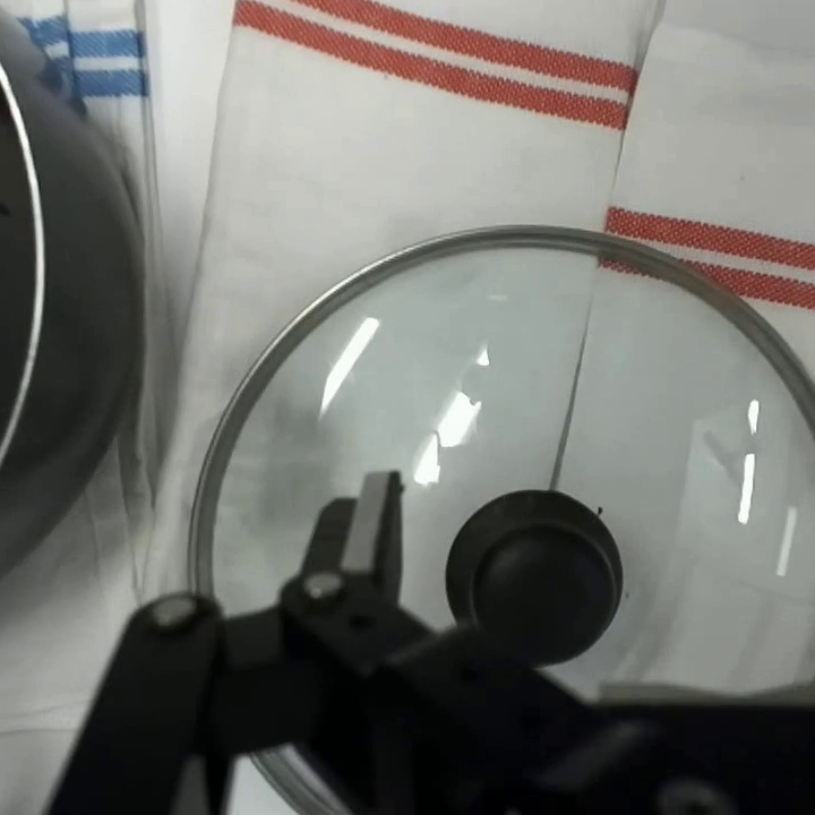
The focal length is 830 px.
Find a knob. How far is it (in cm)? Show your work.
Pixel: (540, 582)
Opposite edges: (459, 529), (614, 617)
Apparent size = √((614 - 459)² + (617 - 529)²) = 178 px
True size ≈ 5.8 cm
Distance = focal length · true size / apparent size = 830 · 5.8 / 178 = 27.0 cm
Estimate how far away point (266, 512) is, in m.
0.310
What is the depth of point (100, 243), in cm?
25.1
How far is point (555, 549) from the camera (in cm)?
26.2
